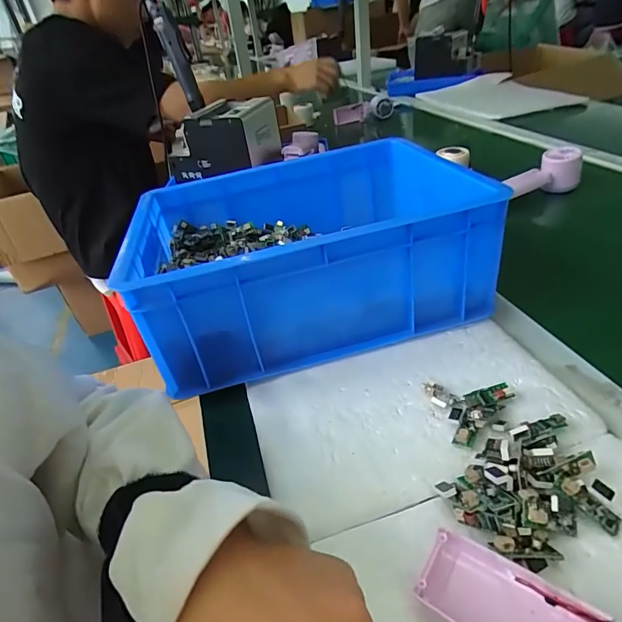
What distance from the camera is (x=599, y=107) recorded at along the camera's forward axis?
1.01 m

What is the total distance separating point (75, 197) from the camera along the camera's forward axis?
981 mm

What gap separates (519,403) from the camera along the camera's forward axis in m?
0.33

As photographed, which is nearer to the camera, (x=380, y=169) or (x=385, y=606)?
(x=385, y=606)

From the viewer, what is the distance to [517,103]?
119.5 centimetres

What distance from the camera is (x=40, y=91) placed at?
33.59 inches

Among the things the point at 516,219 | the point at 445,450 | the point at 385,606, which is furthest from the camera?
the point at 516,219

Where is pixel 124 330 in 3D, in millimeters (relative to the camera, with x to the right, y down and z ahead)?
(-527, 56, 1186)

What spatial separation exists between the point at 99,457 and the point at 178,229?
32.9 centimetres

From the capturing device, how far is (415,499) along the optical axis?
0.932 ft

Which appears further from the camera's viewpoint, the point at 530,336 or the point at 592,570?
the point at 530,336

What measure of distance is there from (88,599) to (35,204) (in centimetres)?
124.5

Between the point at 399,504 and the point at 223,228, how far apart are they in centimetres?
38.3

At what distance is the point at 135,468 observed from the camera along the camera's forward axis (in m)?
0.24

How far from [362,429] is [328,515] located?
0.07 m

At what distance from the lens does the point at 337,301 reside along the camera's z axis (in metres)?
0.38

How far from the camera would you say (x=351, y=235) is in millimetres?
329

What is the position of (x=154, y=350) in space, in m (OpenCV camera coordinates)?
(-0.132, 0.033, 0.354)

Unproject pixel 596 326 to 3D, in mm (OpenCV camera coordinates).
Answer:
(502, 28, 737)

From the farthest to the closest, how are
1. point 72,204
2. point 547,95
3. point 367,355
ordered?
point 547,95, point 72,204, point 367,355

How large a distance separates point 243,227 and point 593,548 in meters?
0.45

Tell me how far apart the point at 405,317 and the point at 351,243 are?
0.11 m

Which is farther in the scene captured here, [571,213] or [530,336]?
[571,213]
